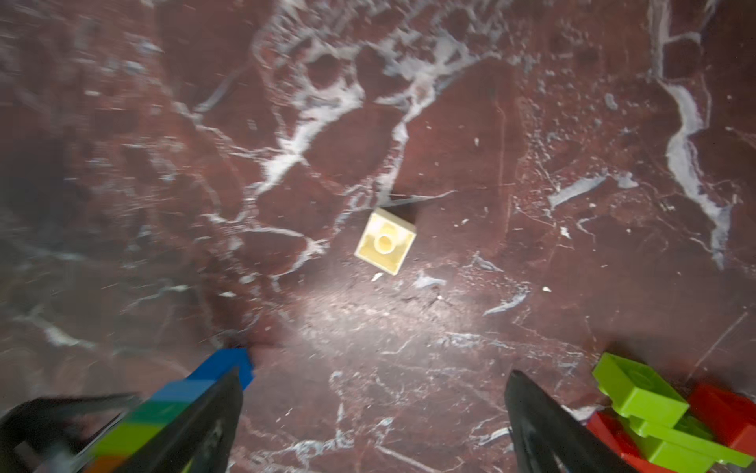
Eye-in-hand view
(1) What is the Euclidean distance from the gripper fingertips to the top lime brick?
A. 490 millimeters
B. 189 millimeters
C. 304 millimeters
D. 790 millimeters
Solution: B
